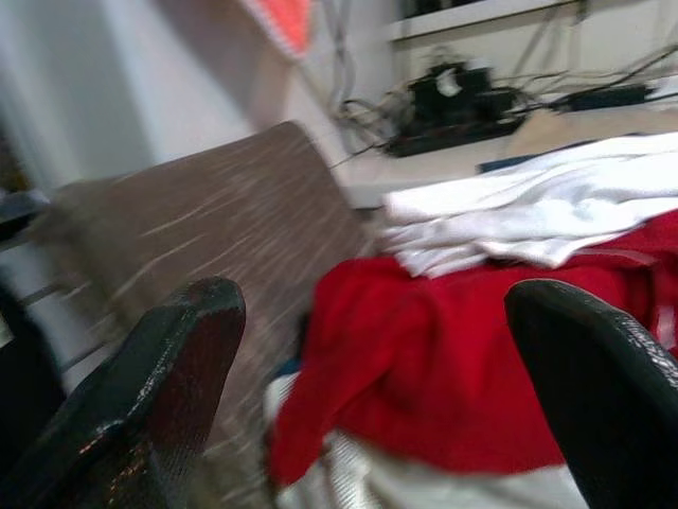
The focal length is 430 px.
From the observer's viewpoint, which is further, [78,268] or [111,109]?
[111,109]

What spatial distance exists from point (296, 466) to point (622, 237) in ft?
0.846

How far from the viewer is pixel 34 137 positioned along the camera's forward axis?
0.434 meters

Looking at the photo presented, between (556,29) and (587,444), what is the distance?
0.963 meters

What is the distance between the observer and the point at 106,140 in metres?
0.422

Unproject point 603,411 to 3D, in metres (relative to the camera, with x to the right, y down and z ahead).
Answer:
(0.042, 0.025, 0.068)

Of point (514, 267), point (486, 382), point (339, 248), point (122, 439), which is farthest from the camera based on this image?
point (339, 248)

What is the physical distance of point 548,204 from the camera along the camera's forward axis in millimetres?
290

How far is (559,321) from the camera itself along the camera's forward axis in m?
0.080

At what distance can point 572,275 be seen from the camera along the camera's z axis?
0.241 meters

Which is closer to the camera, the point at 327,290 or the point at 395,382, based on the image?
the point at 395,382

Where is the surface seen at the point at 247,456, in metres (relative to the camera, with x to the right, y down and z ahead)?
(-0.072, 0.155, 0.329)

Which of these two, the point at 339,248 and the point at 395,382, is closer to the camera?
the point at 395,382

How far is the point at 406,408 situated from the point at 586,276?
0.409 feet

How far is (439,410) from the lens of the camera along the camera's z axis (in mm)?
224

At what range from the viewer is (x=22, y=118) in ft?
1.388

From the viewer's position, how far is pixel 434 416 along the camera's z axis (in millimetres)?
224

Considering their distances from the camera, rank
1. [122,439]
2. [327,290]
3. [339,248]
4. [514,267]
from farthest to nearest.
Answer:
[339,248] → [327,290] → [514,267] → [122,439]

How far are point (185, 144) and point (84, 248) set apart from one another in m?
0.186

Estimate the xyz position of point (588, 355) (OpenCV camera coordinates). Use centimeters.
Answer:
(4.1, 1.7, 7.1)

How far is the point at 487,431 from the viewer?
21.1 cm

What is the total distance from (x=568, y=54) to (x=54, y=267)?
928mm

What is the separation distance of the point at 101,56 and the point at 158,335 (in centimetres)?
41.1
